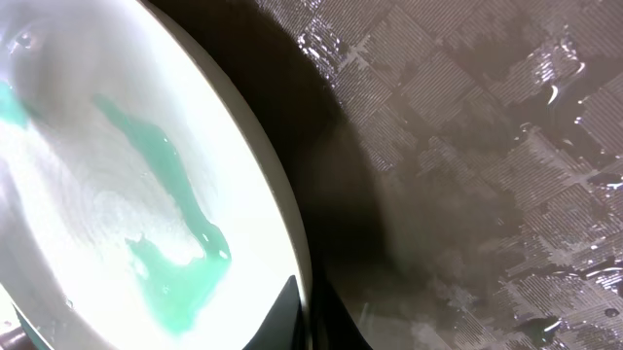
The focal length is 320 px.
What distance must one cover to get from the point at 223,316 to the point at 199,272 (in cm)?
1.9

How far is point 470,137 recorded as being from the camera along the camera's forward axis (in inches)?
2.64

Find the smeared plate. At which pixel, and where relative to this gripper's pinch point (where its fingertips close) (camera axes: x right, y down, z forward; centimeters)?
[118,194], offset (-7.6, -2.6, 3.1)

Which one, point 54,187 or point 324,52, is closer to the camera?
point 324,52

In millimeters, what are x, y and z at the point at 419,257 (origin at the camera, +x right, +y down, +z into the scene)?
(29, 22, 82)

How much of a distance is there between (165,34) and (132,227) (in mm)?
81

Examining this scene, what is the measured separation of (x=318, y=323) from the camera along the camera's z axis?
7.1 centimetres

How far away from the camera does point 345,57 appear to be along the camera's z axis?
7.3 centimetres

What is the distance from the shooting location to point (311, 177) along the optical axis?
8.7cm

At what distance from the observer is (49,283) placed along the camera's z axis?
0.535ft

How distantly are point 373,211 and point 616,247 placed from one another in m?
0.05

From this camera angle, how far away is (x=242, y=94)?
8.8 cm

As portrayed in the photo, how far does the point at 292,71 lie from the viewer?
79 mm

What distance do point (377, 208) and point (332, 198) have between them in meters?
0.01

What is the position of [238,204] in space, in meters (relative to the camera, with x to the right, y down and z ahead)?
(-0.022, 0.010, 0.099)

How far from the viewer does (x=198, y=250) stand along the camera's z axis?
116mm

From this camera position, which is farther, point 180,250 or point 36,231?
point 36,231

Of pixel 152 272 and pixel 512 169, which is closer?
pixel 512 169
